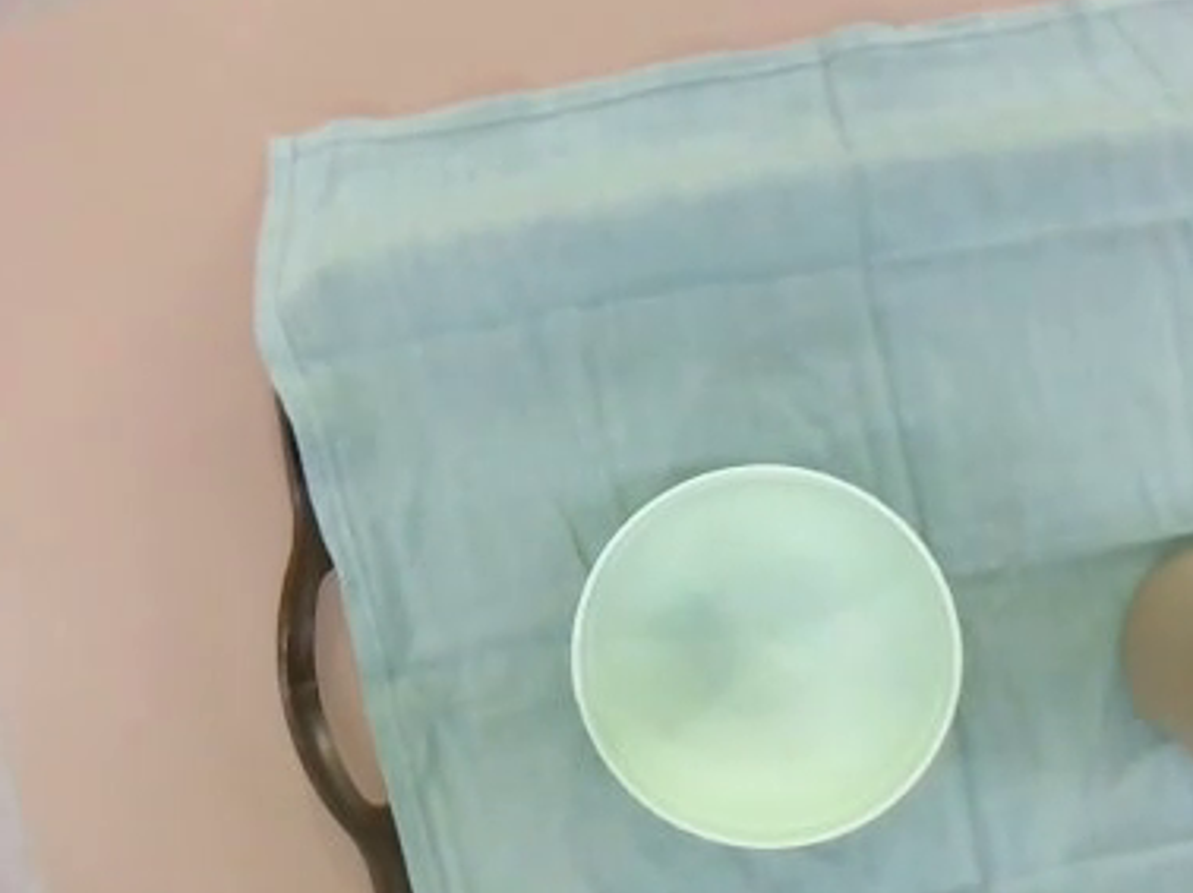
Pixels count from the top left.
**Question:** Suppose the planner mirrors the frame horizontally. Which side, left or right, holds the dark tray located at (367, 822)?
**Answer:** right

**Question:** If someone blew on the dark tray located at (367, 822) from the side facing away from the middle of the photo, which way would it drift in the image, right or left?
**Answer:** right

